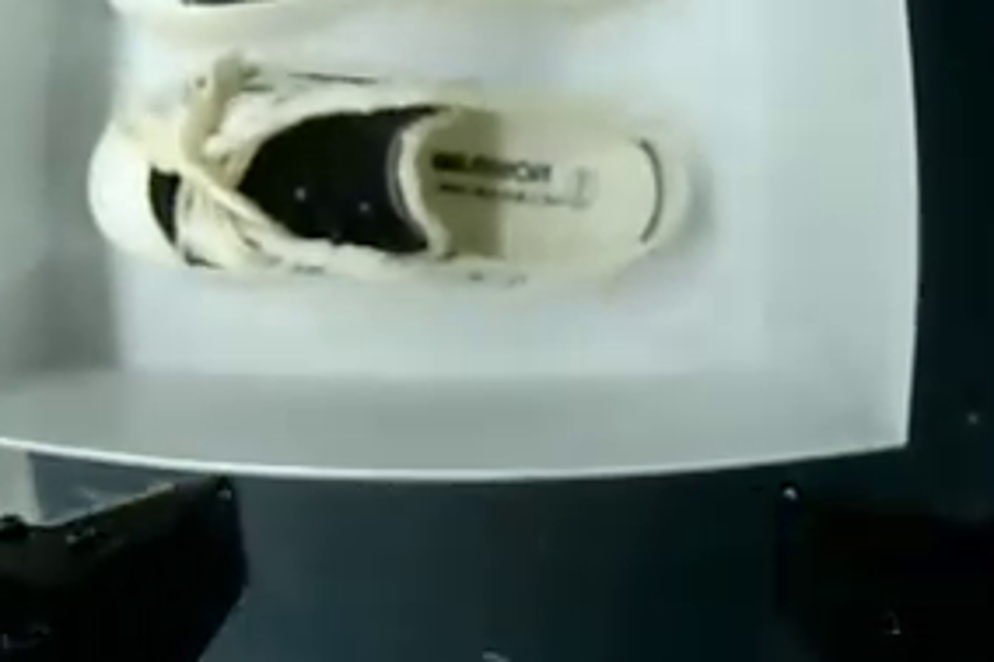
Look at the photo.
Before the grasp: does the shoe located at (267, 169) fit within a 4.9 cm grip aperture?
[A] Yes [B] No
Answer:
B
